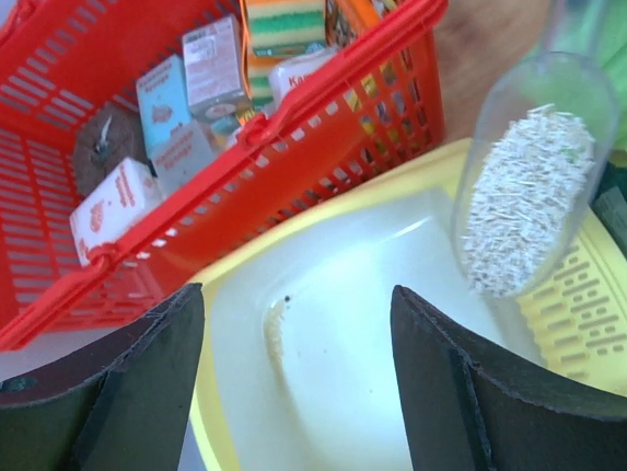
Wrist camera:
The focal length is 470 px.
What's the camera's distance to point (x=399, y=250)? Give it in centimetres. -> approx. 49.3 centimetres
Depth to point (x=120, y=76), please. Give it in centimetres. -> approx. 56.3 centimetres
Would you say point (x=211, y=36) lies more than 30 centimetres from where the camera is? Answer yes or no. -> yes
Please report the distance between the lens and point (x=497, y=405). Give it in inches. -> approx. 2.8 inches
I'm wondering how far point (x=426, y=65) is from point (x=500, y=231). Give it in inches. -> approx. 6.8 inches
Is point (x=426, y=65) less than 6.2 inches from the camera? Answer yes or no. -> no
